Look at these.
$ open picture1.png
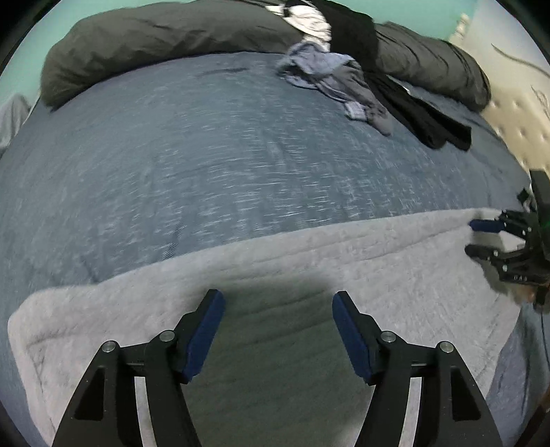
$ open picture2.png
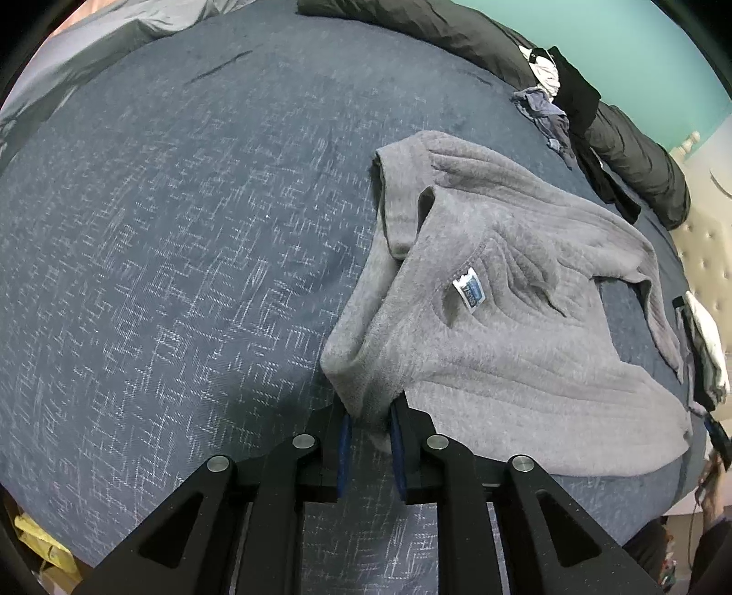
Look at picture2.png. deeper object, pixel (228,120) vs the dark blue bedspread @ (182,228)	Pixel (228,120).
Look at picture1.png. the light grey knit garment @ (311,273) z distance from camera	5.3 inches.
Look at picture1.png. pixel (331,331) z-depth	4.6 inches.
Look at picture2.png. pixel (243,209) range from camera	7.4 inches.
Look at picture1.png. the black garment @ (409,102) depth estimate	15.6 inches.
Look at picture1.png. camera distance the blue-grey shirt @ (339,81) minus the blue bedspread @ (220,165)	3.6 inches.
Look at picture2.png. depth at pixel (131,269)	5.6 inches.
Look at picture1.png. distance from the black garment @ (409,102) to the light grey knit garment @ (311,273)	20.8 inches.
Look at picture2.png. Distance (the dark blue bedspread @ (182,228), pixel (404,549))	10.7 inches.
